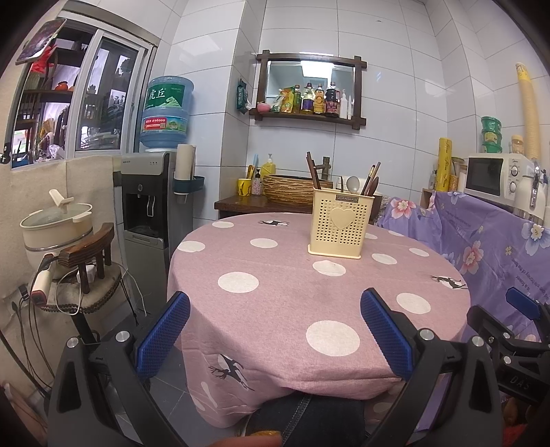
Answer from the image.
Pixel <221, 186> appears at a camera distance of 112.2 cm.
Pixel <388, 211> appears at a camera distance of 93.0 cm.
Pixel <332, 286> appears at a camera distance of 36.8 cm.
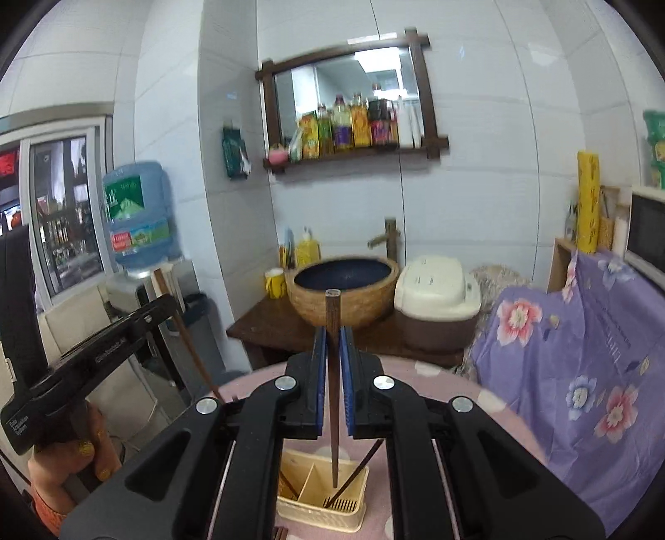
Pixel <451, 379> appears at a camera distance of 52.2 cm.
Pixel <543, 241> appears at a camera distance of 81.2 cm.
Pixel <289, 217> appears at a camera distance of 116.0 cm.
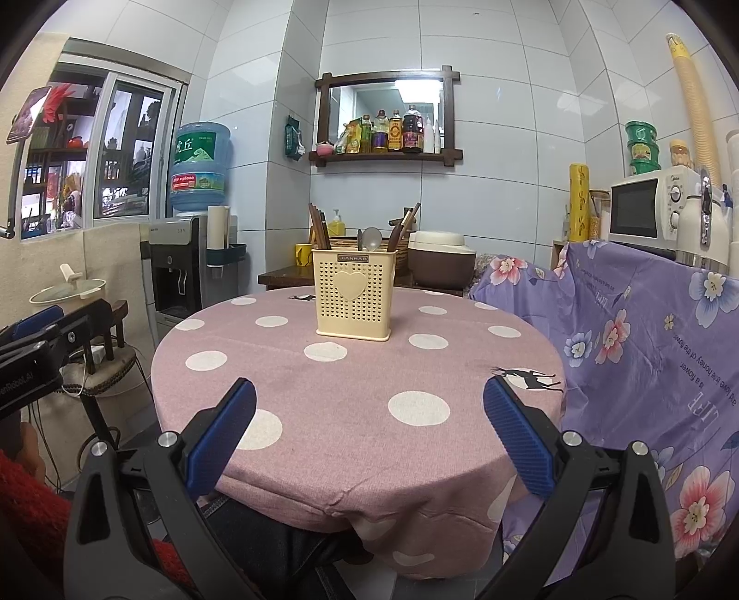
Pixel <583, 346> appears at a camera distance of 75.0 cm.
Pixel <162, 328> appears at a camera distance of 104.3 cm.
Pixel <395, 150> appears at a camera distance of 122.4 cm.
